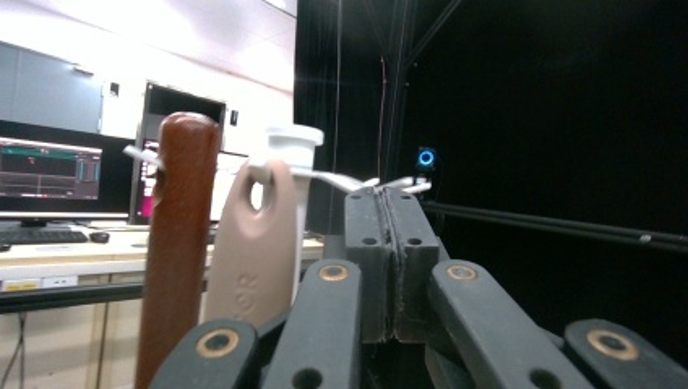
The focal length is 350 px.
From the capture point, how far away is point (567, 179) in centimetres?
107.0

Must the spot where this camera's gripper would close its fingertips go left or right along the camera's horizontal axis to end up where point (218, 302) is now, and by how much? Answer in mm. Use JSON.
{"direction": "left", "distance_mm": 36}

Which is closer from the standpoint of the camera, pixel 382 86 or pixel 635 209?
pixel 635 209

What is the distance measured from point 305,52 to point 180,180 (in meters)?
1.679

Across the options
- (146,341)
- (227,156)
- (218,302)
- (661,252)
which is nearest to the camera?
(218,302)

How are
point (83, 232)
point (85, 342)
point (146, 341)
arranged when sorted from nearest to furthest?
1. point (146, 341)
2. point (85, 342)
3. point (83, 232)

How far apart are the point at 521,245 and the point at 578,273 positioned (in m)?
0.177

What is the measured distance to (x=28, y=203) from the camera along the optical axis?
126.1 cm

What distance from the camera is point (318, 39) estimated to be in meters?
1.542

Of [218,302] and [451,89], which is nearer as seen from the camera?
[218,302]

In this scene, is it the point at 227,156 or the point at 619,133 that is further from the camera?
the point at 227,156

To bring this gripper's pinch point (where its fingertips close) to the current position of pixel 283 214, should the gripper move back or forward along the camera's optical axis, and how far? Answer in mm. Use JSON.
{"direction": "back", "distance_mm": 21}

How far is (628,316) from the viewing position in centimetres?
94.4

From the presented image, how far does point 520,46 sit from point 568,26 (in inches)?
5.75

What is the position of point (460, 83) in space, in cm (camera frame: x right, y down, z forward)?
(43.9, -42.4, 133.8)

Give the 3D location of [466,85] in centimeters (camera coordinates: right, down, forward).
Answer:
(45.7, -41.3, 132.0)

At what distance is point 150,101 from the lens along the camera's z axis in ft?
11.463

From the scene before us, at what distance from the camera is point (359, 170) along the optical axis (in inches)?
55.17

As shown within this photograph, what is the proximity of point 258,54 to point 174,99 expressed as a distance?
1130 mm

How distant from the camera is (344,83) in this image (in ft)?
4.298

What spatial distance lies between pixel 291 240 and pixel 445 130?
139.1cm

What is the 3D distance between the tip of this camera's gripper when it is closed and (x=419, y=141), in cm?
139.5

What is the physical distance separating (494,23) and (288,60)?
11.407 feet

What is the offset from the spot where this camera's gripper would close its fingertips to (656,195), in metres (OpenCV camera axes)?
(0.806, -0.006, 0.801)

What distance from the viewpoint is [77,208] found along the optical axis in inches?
53.40

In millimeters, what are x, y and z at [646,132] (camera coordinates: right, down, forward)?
(806, -167, 933)

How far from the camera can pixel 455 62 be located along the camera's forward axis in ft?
4.432
